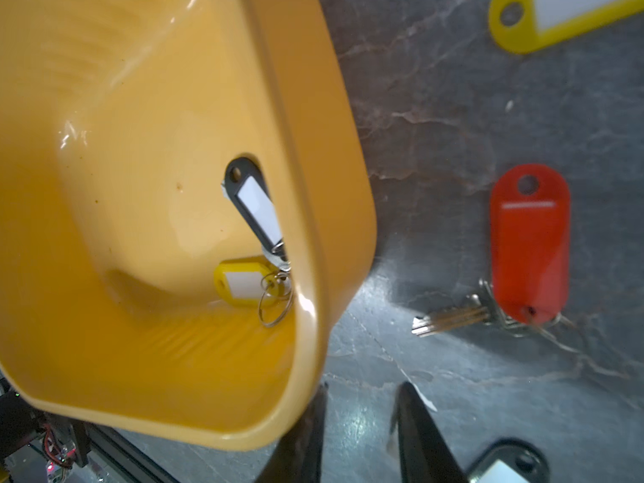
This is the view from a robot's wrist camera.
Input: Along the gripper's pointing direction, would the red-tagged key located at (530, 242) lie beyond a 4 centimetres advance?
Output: No.
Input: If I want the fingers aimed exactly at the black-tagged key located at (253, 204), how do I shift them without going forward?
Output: Left by 4.8 centimetres, up by 4.1 centimetres.
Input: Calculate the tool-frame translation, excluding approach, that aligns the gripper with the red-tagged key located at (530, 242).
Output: Right by 5.4 centimetres, up by 4.2 centimetres.
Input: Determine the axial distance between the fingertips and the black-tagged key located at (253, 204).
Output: 5.3 centimetres.
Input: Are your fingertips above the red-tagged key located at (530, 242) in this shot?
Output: No.
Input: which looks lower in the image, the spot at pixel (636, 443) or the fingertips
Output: The spot at pixel (636, 443).
